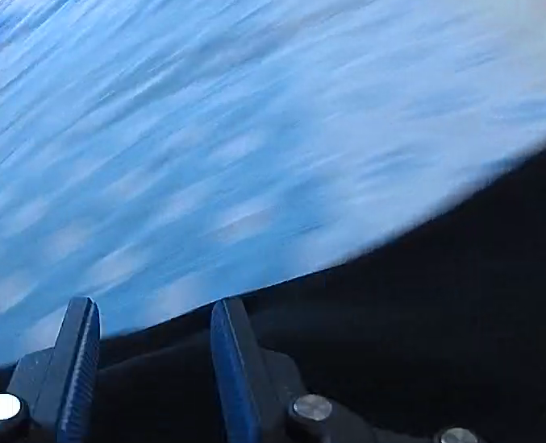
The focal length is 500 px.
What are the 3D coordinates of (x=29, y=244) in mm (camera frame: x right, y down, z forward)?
(-182, 19, 342)

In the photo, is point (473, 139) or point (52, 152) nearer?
point (473, 139)

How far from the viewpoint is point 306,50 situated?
405mm

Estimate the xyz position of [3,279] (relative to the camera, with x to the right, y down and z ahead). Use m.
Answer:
(-0.195, 0.046, 0.325)

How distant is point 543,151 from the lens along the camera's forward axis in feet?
0.739

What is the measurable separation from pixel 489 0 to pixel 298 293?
1.023ft

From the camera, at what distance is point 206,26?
0.508m

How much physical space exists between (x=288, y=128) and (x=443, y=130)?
0.359 ft

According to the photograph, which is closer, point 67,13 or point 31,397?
point 31,397

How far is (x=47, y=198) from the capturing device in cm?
37.4

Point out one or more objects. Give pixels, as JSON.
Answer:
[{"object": "pants", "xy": [507, 307]}]

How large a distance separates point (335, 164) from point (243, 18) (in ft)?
0.938

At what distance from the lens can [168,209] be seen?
0.323 metres

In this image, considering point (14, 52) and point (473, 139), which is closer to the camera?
point (473, 139)

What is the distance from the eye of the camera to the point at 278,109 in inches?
13.88

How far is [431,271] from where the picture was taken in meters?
0.211

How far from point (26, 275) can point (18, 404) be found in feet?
0.937

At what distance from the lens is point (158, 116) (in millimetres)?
408
